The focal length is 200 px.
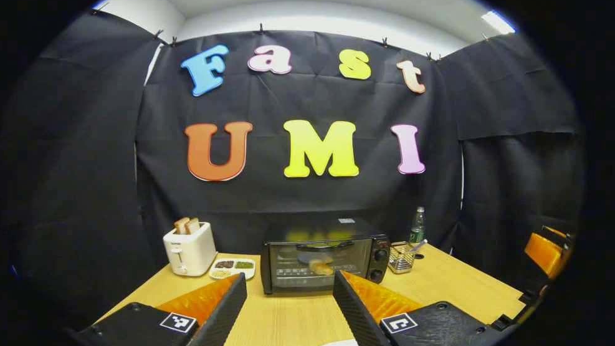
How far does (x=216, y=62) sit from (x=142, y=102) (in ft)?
1.411

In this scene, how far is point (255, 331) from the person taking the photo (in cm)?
26.6

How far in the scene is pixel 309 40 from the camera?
0.867 metres

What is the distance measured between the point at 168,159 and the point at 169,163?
0.020 m

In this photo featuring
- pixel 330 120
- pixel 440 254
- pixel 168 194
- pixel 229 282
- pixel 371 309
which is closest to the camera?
pixel 371 309

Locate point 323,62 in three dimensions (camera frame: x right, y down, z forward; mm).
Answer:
(93, -642, 869)

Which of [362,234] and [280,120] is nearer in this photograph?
[362,234]

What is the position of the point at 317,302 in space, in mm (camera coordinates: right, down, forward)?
(31, 354, 386)

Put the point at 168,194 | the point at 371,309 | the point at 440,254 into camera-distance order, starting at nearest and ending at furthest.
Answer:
the point at 371,309, the point at 440,254, the point at 168,194

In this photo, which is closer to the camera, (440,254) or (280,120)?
(440,254)

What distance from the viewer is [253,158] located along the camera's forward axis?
0.800 m

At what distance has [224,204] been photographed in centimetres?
75.6

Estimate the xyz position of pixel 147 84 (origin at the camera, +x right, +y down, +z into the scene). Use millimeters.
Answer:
(-758, -523, 635)

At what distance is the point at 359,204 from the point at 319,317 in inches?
22.90

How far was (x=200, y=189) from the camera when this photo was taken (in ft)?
2.410

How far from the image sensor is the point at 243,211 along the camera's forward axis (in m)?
0.769

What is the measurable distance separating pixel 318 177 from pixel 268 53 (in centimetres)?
76.6

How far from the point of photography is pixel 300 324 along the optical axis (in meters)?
0.303

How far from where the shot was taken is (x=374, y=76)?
89.3 centimetres

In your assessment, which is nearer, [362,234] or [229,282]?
[229,282]

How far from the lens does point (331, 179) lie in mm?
835

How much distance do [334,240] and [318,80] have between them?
0.807 meters

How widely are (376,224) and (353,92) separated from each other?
706mm
